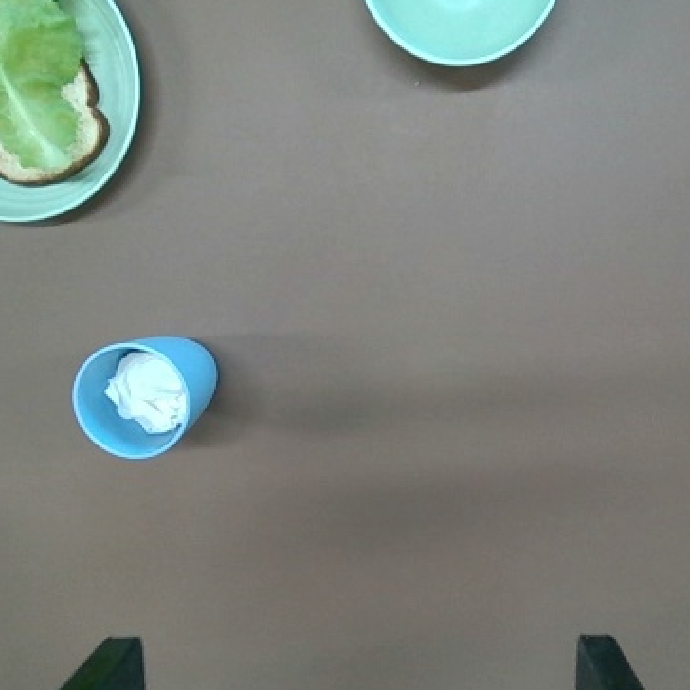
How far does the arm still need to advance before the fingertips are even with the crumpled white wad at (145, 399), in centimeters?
Roughly 37.1 centimeters ahead of the tips.
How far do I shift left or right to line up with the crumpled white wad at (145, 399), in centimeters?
18.3 centimeters to the left, approximately.
